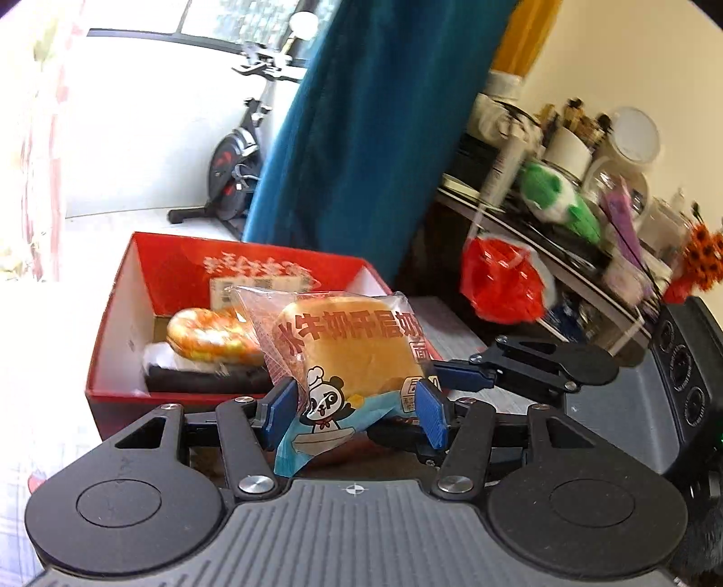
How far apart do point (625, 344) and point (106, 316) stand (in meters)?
0.684

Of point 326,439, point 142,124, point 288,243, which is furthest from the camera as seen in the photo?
point 142,124

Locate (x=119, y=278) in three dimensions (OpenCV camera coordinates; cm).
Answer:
(-21.5, -2.4, 25.2)

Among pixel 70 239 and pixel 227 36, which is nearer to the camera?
pixel 70 239

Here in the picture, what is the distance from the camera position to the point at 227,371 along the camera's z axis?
0.256 m

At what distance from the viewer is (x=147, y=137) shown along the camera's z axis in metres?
1.443

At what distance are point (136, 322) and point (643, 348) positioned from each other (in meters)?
0.723

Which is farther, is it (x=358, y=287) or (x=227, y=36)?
(x=227, y=36)

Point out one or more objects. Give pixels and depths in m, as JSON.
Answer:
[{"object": "open red box", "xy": [253, 271], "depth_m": 0.400}, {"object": "teal curtain", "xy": [371, 136], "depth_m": 0.474}, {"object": "cluttered shelf", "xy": [565, 235], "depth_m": 0.574}]

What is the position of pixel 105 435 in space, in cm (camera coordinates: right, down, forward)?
(-17.5, 9.0, 17.4)

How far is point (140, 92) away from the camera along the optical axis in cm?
124.6

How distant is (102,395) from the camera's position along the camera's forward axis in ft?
0.515

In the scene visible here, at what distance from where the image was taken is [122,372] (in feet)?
0.729

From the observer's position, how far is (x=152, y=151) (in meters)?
1.511

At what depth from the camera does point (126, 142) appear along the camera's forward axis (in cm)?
137.1

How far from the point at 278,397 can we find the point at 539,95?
1101 mm

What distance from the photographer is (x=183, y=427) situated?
0.280ft

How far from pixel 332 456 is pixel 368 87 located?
48.0 centimetres
